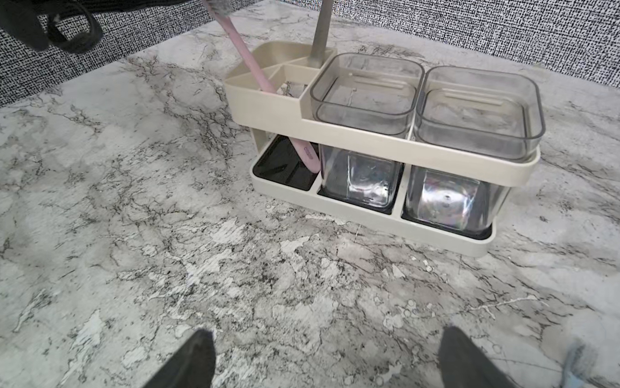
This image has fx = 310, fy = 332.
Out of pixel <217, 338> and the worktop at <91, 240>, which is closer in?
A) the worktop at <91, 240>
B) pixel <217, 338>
B)
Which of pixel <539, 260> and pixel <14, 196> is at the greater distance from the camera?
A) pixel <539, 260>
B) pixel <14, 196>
B)
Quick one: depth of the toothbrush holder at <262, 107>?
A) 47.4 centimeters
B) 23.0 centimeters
B)
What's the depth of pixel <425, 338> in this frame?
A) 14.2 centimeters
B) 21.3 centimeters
B)
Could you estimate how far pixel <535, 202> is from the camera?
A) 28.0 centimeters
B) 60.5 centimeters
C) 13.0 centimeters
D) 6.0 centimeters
A)
